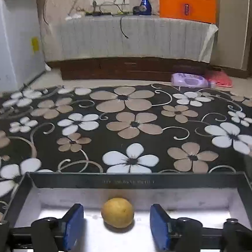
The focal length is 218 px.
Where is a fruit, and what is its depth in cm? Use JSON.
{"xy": [117, 216], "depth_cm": 15.1}
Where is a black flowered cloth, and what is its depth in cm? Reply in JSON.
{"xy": [123, 127], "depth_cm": 28.3}
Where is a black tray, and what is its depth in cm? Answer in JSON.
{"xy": [248, 196], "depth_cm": 13.5}
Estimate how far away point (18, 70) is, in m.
1.510
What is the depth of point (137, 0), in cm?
150.3
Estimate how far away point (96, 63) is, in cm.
156.9
